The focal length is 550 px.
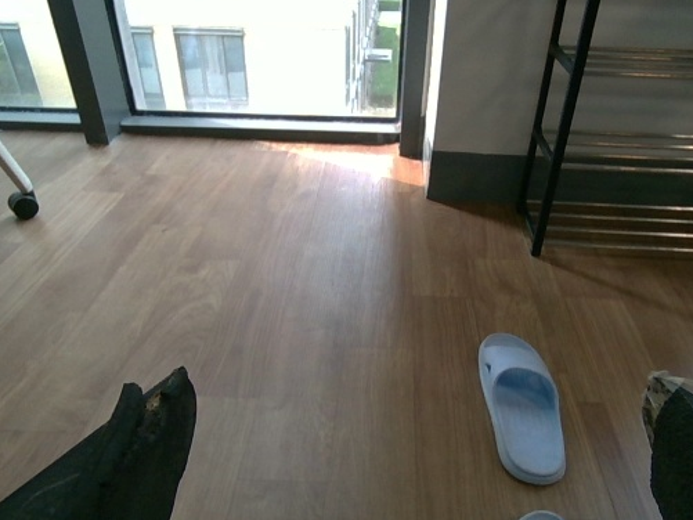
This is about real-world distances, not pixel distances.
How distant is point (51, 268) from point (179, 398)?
3.620 ft

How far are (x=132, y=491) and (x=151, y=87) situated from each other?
6.023 feet

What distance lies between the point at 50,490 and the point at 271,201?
1.26 m

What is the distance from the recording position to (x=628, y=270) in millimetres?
1023

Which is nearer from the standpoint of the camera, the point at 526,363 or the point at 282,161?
the point at 526,363

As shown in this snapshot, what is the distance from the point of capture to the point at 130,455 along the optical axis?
0.252 ft

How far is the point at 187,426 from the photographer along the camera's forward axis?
0.10 meters

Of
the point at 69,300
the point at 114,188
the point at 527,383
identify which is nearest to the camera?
the point at 527,383

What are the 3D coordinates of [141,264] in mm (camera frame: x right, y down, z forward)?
(-391, 10, 1067)

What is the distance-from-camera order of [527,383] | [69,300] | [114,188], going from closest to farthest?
[527,383]
[69,300]
[114,188]

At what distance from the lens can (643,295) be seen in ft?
3.13

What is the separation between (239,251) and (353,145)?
0.64 m

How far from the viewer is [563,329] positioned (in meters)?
0.87

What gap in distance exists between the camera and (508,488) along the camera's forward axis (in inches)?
25.38

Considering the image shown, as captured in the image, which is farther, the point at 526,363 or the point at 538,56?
the point at 538,56

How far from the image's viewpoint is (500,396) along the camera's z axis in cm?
71.9

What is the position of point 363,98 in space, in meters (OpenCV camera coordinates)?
(0.052, -0.494, 1.707)

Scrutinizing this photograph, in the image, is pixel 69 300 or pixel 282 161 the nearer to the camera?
pixel 69 300

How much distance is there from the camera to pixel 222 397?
2.506ft

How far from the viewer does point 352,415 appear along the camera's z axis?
2.409 feet

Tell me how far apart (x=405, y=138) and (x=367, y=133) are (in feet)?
0.53

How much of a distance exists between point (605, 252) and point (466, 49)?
0.50 m

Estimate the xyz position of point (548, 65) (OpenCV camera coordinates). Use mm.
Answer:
(406, -390, 1100)
